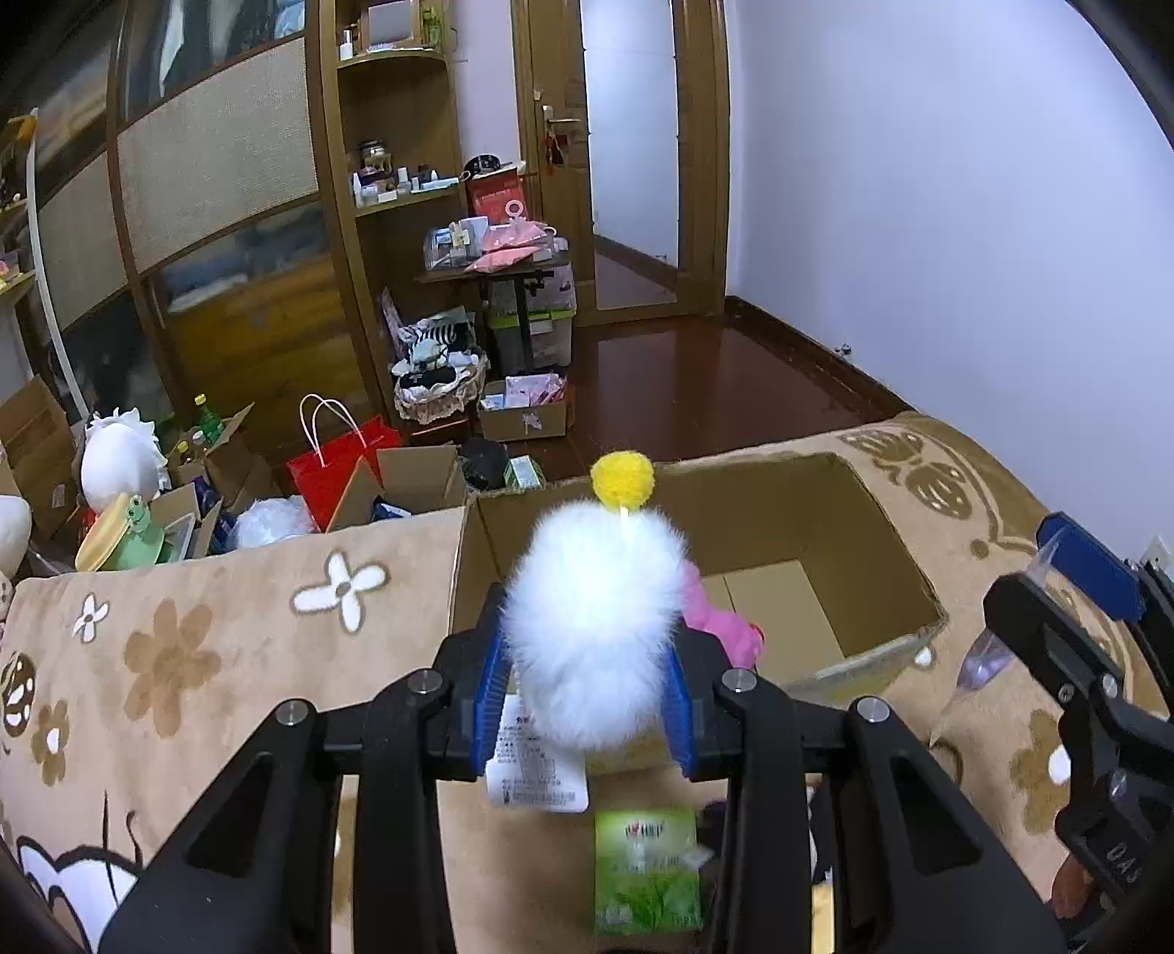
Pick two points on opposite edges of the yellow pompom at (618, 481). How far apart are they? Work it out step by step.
Real size ≈ 1.6 cm
Edge pixels: (591, 481), (654, 481)
Apparent size = 654 - 591 = 63 px
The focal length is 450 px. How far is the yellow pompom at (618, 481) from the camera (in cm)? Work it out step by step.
Distance = focal length · real size / apparent size = 450 · 1.6 / 63 = 11.4 cm
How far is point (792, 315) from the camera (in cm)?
164.6
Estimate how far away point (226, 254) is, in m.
0.875
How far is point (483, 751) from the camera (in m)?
0.068
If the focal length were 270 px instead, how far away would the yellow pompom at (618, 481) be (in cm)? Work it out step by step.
Distance = focal length · real size / apparent size = 270 · 1.6 / 63 = 6.9 cm
